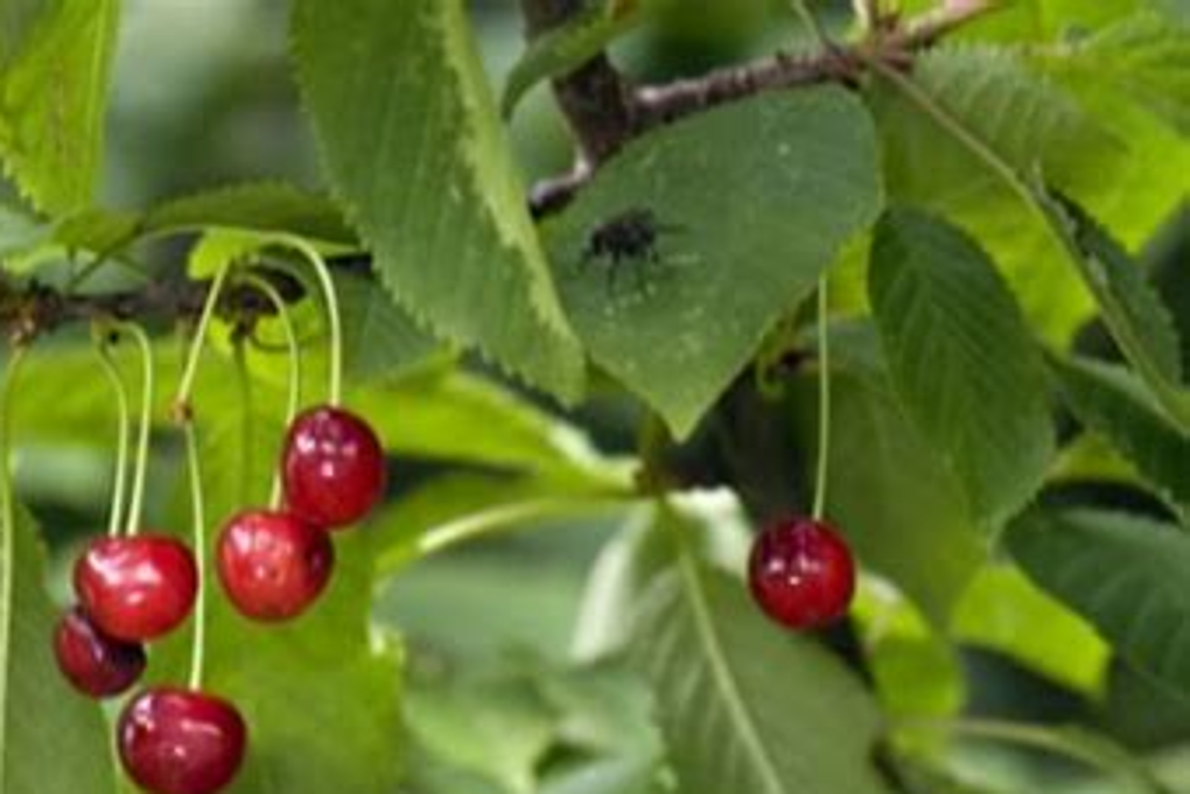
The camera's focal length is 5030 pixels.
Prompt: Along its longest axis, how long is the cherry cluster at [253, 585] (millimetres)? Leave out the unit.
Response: 59

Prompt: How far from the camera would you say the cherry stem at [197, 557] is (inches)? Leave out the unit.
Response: 29.2

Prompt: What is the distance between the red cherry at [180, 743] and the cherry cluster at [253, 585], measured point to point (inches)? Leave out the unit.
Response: 1.0

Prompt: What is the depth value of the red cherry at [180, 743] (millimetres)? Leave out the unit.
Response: 722

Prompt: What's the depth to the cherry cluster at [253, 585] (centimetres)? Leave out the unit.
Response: 71.5

